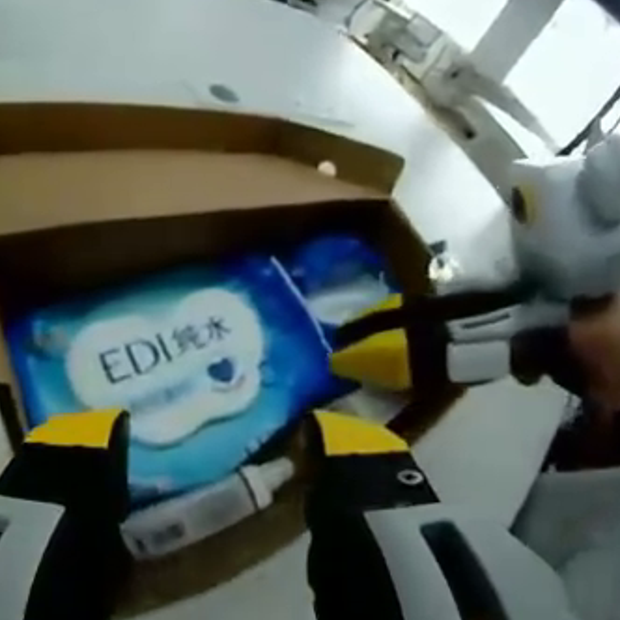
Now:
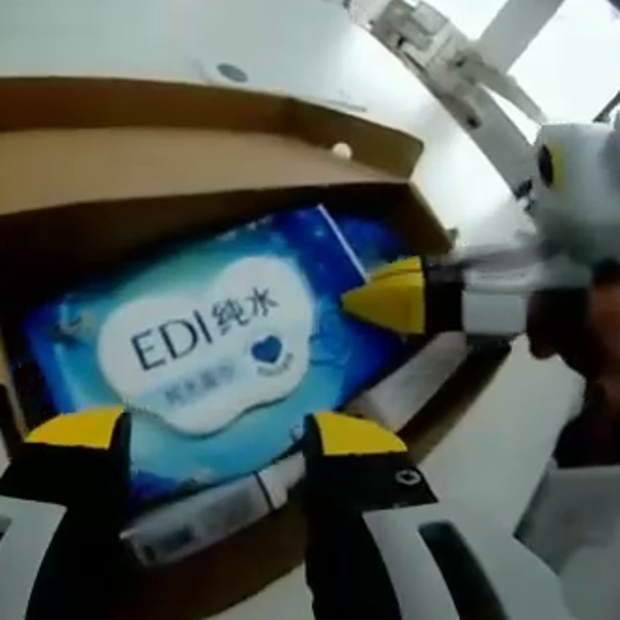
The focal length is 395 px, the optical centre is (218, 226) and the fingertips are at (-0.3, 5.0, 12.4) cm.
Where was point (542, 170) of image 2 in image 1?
[516, 207]
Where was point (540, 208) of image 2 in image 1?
[517, 241]
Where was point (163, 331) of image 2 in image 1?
[128, 349]
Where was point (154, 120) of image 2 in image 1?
[148, 142]
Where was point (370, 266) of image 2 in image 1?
[352, 282]
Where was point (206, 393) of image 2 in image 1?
[166, 407]
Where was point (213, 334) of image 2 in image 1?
[173, 354]
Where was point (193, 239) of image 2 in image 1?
[176, 260]
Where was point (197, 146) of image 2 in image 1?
[187, 168]
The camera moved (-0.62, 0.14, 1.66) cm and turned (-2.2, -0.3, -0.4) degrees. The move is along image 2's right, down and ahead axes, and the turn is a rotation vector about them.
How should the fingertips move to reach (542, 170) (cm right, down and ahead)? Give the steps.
In image 1: (516, 207)
Lens distortion: too large to triangulate
Depth by eye ≈ 15.1 cm
Right of the camera ≈ 16.7 cm
Down from the camera ≈ -2.9 cm
From the fingertips = (right, down, depth) - fingertips = (16.7, -2.9, 15.1) - (-0.3, 5.0, 12.4) = (17.0, -7.9, 2.7) cm
Between the fingers? no
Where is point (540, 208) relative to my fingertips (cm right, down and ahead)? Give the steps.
In image 1: (517, 241)
Lens distortion: too large to triangulate
Depth by eye ≈ 16.1 cm
Right of the camera ≈ 17.4 cm
Down from the camera ≈ -1.0 cm
From the fingertips = (right, down, depth) - fingertips = (17.4, -1.0, 16.1) - (-0.3, 5.0, 12.4) = (17.7, -6.0, 3.7) cm
Between the fingers? no
